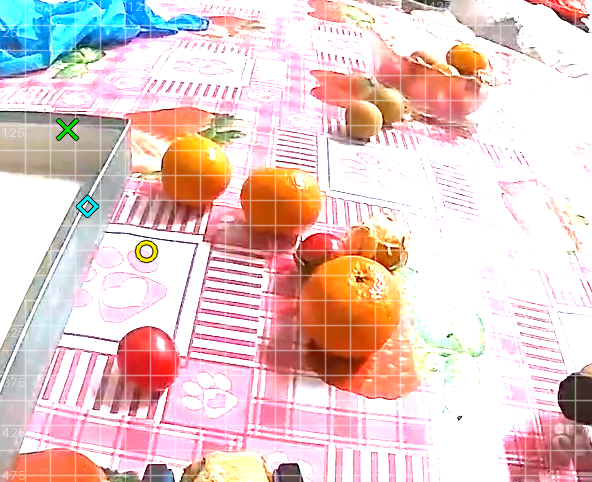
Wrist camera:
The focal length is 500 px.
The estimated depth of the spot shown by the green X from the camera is 238 millimetres.
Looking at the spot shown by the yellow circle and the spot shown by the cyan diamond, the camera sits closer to the spot shown by the cyan diamond.
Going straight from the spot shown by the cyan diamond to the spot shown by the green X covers 78 millimetres.
